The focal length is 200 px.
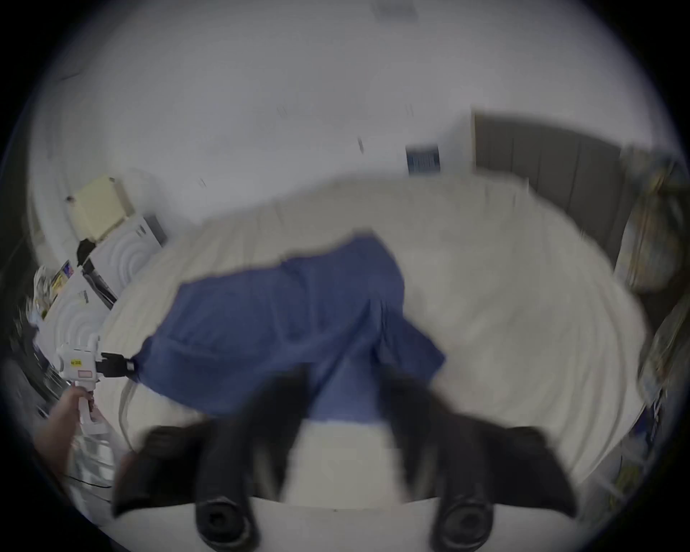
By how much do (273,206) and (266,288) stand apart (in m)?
0.587

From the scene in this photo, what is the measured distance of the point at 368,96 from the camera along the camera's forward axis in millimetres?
711

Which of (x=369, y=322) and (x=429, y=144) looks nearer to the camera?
(x=369, y=322)

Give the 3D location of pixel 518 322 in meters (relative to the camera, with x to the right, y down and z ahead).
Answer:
(0.257, 0.069, 0.226)

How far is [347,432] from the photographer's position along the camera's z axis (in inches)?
7.60

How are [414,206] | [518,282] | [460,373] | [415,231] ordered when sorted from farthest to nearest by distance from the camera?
[414,206] → [415,231] → [518,282] → [460,373]

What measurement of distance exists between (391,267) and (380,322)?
0.416 ft

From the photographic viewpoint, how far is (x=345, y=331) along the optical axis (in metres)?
0.289

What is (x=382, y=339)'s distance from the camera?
25.4 centimetres

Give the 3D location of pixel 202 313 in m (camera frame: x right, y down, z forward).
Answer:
(-0.334, 0.086, 0.399)

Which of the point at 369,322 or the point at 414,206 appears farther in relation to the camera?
the point at 414,206

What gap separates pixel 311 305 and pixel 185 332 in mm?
316

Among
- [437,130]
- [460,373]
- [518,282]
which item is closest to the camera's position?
[460,373]

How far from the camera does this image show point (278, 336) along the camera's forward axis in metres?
0.313

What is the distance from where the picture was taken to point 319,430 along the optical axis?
0.654ft

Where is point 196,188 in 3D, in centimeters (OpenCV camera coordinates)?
(-94.8, -55.8, 100.2)

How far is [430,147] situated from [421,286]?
35.74 inches

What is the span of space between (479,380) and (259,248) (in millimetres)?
592

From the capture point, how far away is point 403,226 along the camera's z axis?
0.477 metres

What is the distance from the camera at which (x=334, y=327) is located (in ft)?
0.986

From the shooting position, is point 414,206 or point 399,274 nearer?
point 399,274

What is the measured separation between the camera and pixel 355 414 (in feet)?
0.638

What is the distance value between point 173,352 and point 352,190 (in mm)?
782
